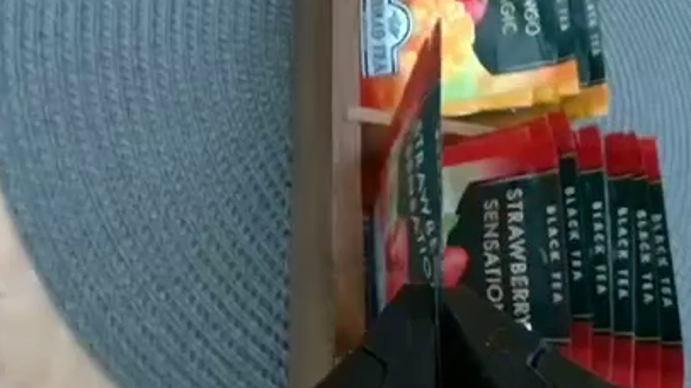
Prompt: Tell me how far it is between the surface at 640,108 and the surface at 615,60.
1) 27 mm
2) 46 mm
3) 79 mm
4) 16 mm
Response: 1

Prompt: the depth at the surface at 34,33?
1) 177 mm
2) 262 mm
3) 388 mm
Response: 1

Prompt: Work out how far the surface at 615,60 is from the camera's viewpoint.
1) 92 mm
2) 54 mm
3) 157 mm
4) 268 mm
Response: 4

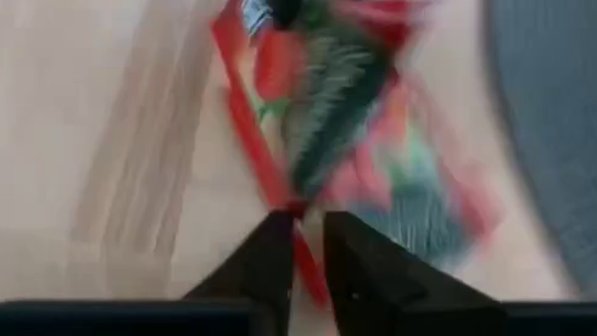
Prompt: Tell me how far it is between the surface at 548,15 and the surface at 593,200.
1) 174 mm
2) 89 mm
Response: 2

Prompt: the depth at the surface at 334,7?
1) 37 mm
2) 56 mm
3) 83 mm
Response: 3

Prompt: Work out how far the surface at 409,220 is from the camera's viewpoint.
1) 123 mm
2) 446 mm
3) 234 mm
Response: 1

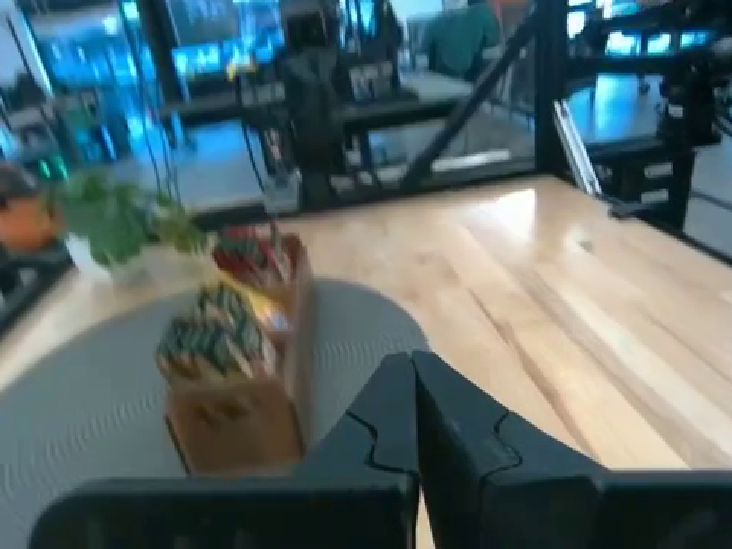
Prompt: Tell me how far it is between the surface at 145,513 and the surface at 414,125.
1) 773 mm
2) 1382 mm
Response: 2

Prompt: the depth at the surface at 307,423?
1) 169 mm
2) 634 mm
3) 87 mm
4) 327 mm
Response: 4

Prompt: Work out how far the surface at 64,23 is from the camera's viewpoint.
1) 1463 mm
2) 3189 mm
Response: 2

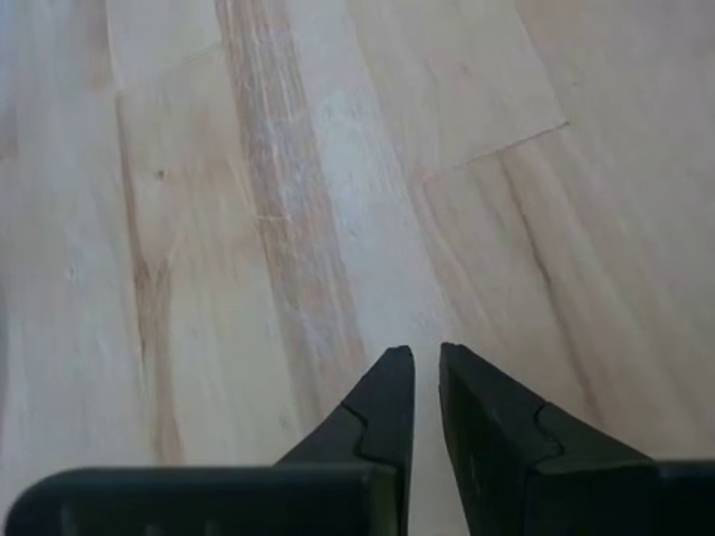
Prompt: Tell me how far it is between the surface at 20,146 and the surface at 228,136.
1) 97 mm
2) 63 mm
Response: 1

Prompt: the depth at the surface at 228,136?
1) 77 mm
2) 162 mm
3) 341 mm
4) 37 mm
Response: 2

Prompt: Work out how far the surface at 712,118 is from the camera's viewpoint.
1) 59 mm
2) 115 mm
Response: 2

